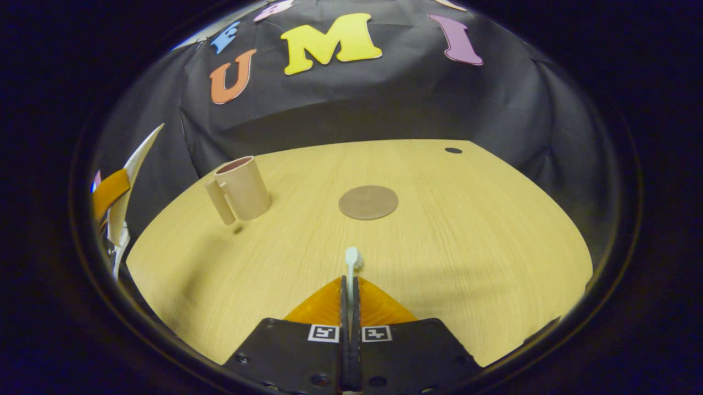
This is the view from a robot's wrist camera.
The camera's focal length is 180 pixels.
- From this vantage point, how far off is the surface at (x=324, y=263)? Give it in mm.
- I'd estimate 168 mm.
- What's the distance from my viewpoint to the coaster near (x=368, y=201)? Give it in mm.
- About 254 mm.
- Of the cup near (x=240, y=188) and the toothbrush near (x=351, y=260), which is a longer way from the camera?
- The cup, it's more distant.
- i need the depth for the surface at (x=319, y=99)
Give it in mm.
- Somewhere near 473 mm.
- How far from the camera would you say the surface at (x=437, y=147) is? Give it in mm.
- Depth: 451 mm.
